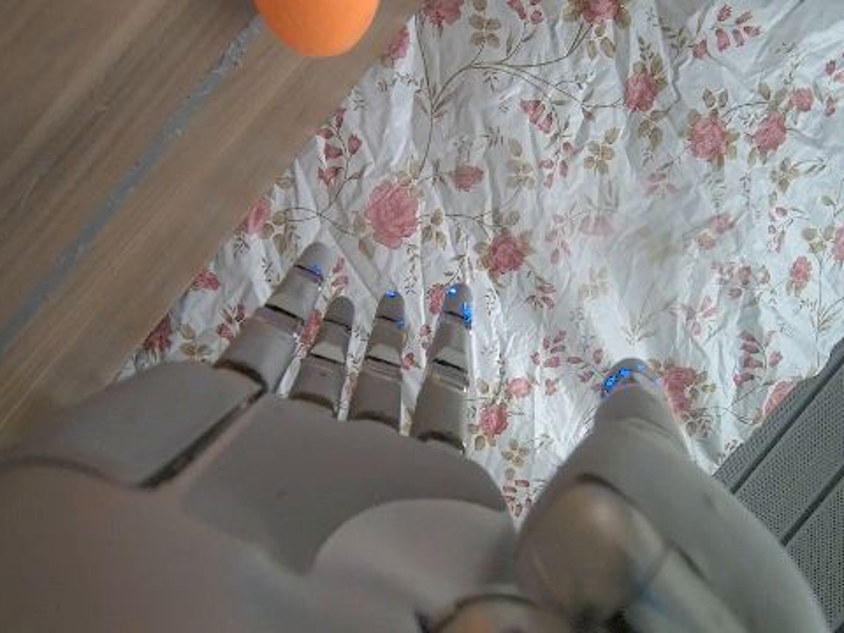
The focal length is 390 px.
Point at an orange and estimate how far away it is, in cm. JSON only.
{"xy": [319, 27], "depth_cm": 21.8}
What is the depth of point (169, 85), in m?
0.25
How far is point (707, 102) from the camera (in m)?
0.55
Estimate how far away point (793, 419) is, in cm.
126.0
